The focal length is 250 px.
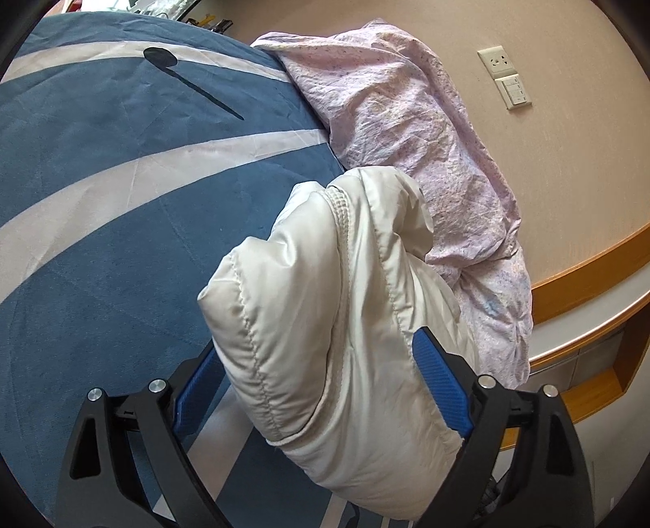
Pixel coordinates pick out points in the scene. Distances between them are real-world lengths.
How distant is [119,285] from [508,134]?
74.2 centimetres

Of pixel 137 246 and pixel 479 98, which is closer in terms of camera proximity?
pixel 137 246

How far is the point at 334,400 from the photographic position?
103 mm

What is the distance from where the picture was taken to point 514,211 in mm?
464

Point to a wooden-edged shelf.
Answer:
(589, 317)

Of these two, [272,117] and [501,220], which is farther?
[501,220]

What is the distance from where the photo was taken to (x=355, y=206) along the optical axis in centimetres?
13.2

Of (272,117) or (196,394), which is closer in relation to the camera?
(196,394)

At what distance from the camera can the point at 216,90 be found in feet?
0.61

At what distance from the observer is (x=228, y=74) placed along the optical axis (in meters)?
0.21

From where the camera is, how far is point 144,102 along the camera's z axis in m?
0.12

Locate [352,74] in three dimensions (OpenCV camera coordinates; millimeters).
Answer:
(50, -336, 349)

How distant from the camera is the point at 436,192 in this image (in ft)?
1.35

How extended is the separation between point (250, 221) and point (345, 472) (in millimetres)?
180

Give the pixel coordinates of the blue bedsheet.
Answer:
(101, 182)

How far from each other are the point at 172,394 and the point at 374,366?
0.09 meters

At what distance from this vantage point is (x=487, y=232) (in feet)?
1.51

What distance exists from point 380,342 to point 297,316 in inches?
2.02

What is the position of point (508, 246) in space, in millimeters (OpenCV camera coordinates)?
(453, -44, 496)

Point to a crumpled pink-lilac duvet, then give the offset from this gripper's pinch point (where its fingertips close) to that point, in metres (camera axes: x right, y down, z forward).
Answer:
(414, 133), offset (0.159, -0.265, 0.250)
